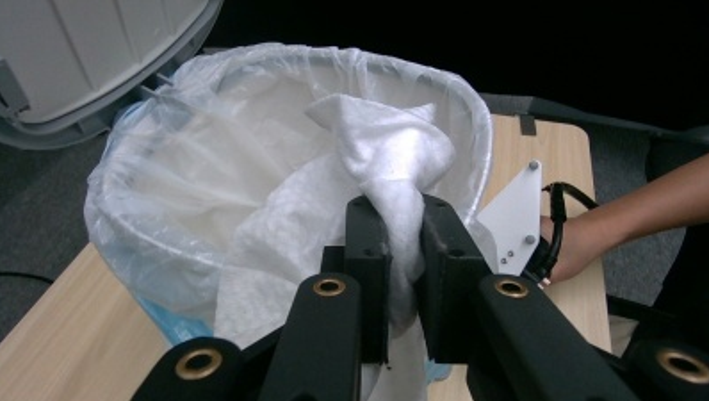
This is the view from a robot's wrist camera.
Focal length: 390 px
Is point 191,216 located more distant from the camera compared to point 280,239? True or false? True
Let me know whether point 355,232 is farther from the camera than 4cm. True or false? True
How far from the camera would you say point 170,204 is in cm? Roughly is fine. 25
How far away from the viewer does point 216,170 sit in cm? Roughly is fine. 28
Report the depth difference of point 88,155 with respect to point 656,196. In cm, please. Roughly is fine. 128
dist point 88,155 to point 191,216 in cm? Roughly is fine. 172
